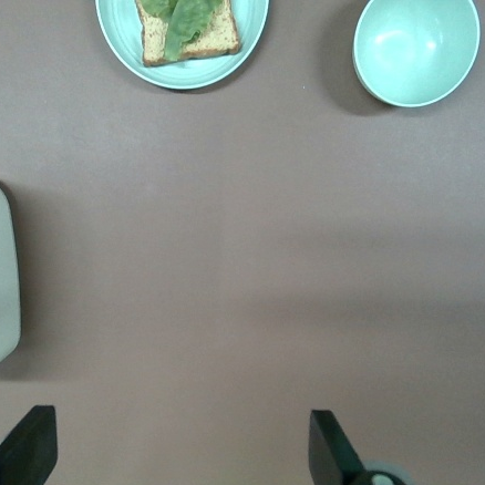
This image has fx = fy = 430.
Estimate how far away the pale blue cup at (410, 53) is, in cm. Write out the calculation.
Actual size ≈ 13.1 cm
Edges: (353, 53), (476, 53)
Size in the image = 476 - 353 = 123 px
Distance = focal length × actual size / size in the image = 430 × 13.1 / 123 = 45.8 cm
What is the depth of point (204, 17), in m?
0.48
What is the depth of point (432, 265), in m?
0.57
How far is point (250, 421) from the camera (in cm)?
62.8
